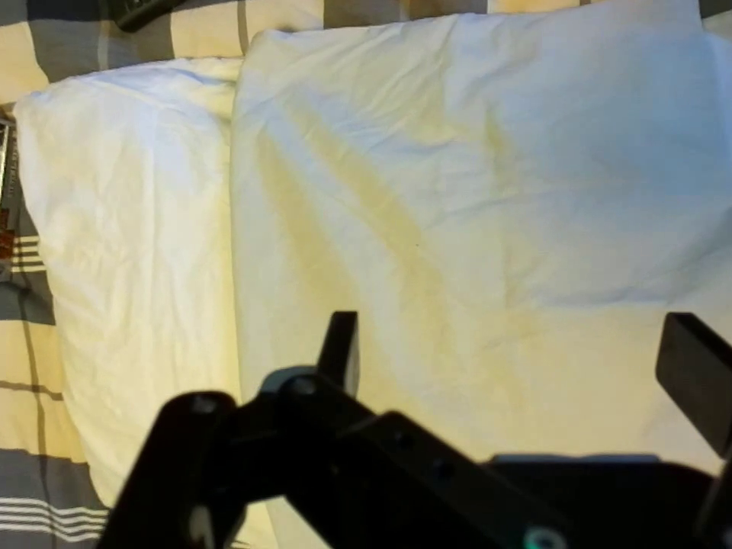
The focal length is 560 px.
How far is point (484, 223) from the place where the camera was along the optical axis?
385mm

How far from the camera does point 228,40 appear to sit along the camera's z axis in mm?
525

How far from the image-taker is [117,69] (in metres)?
0.542

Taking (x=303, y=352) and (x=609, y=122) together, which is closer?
(x=609, y=122)

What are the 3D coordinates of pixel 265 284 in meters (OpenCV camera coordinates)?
(-0.081, 0.008, 0.460)

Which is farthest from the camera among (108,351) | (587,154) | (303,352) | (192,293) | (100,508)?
(100,508)

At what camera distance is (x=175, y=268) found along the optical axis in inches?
19.42

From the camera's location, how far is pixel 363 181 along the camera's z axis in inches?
16.75

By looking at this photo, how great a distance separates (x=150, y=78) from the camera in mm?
523

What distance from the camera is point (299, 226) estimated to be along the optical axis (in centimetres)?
44.8

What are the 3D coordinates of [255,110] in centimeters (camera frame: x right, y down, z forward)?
(-9.1, -13.6, 47.3)

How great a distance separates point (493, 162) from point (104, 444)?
0.448 meters

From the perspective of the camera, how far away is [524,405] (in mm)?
366

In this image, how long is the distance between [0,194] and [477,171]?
0.511 metres

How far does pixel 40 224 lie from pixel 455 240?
1.302 feet

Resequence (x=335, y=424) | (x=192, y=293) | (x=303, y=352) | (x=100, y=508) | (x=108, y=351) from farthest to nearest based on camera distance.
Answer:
1. (x=100, y=508)
2. (x=108, y=351)
3. (x=192, y=293)
4. (x=303, y=352)
5. (x=335, y=424)

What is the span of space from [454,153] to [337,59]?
5.47 inches

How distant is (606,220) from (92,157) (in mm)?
442

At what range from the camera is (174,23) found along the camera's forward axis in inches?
21.47

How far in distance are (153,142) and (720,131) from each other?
0.448 m

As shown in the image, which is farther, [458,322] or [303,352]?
[303,352]

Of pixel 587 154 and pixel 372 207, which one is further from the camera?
pixel 372 207

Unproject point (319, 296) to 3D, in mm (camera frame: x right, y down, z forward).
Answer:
(-36, 17, 442)
